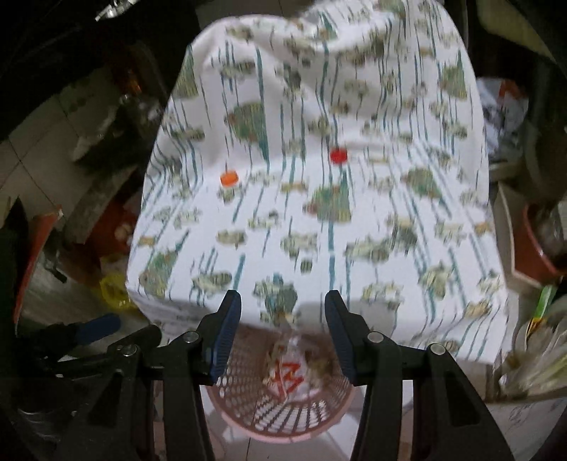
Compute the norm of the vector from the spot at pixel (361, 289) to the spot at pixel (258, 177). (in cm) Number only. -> 24.3
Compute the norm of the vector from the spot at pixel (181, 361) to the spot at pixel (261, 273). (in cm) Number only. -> 17.8
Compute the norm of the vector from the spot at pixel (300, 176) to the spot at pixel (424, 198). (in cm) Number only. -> 19.3
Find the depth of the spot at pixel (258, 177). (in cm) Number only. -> 35.2
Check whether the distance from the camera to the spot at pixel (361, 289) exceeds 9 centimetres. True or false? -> True.
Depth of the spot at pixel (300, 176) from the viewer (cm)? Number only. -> 33.3
